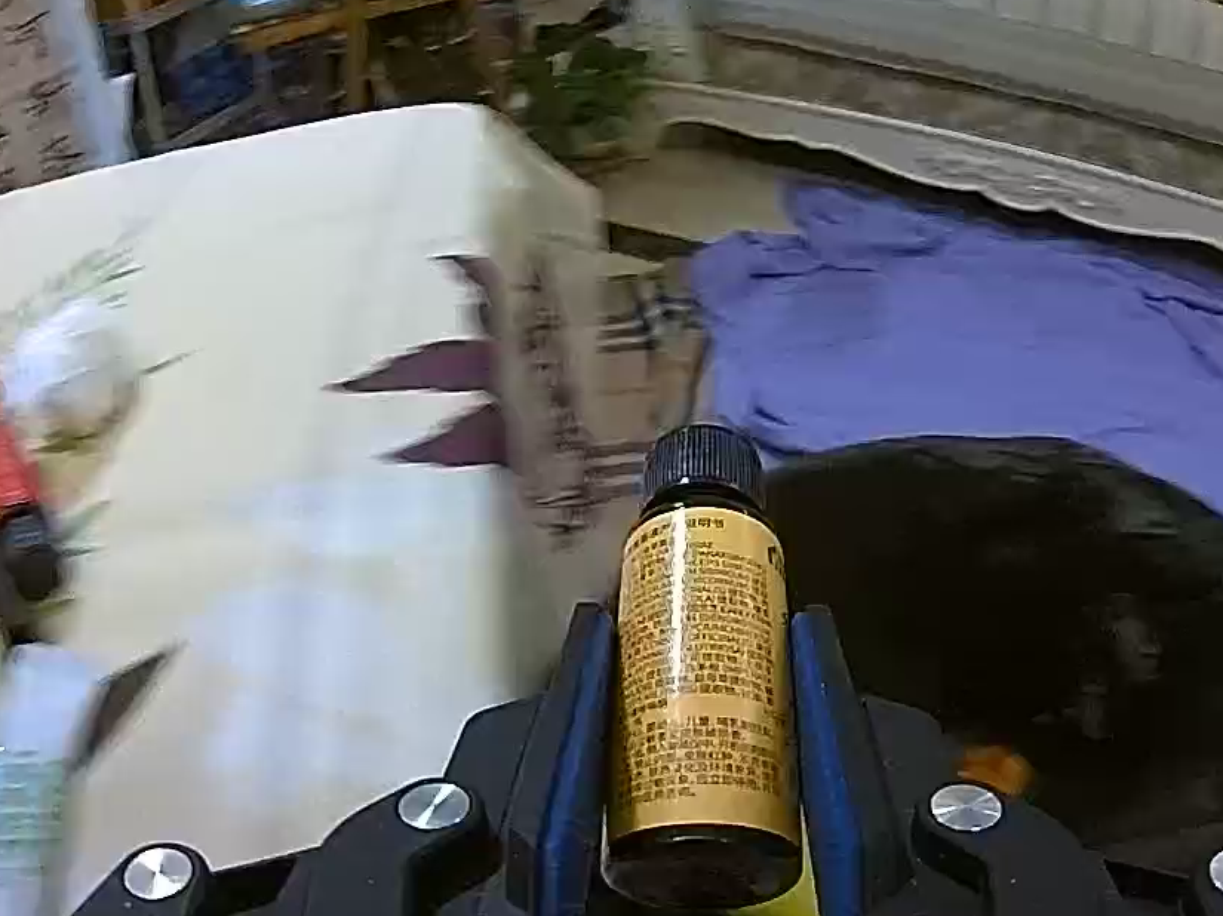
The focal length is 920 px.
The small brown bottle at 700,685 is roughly 2.2 cm across.
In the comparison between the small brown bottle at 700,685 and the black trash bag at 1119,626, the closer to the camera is the small brown bottle.
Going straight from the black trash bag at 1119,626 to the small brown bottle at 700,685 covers 29.3 cm.
